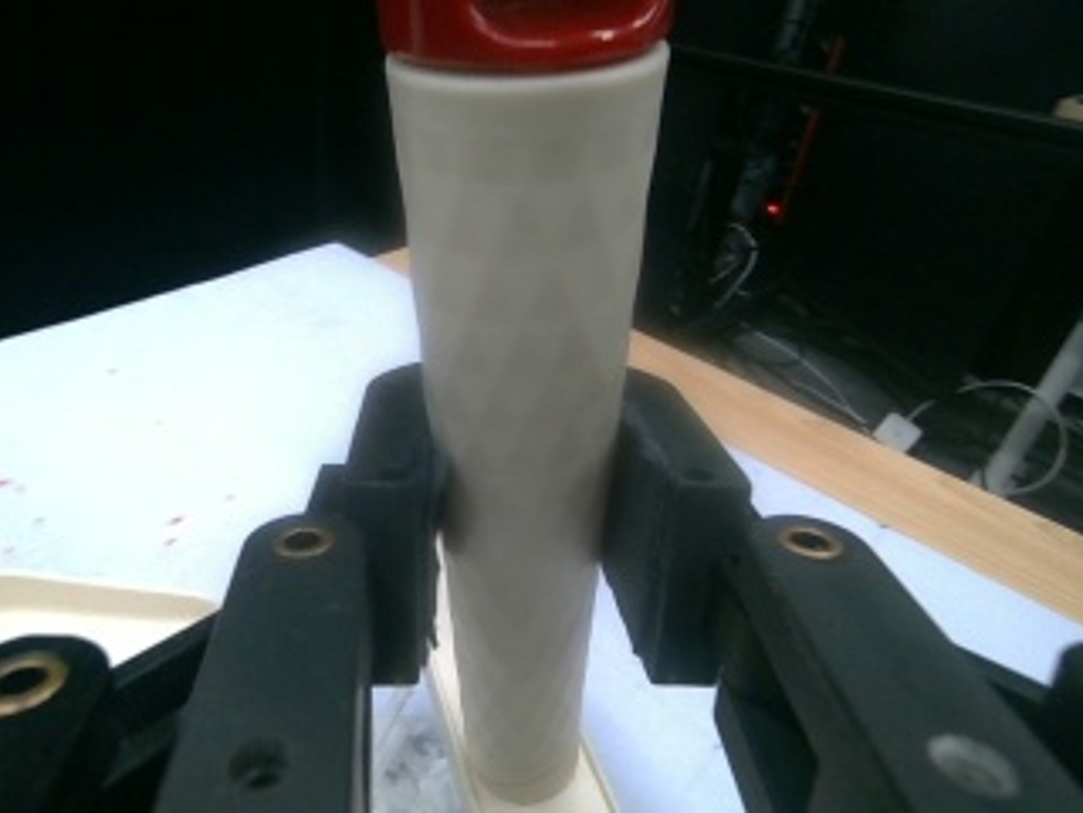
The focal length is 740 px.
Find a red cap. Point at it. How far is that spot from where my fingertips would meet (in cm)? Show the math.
Where the fingertips would meet: at (513, 448), depth ≈ 11.2 cm
Red cap: at (468, 35), depth ≈ 5.9 cm
Forward = object depth − fingertip depth = 5.9 − 11.2 = -5.3 cm
Right of the fingertips ≈ -0.8 cm
Down from the fingertips ≈ -3.6 cm
Straight-line distance = √(forward² + right² + down²) = √((-5.3)² + (-0.8)² + (-3.6)²) = 6.5 cm
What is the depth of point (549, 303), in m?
0.07
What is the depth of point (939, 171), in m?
1.42
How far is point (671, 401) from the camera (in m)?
0.09
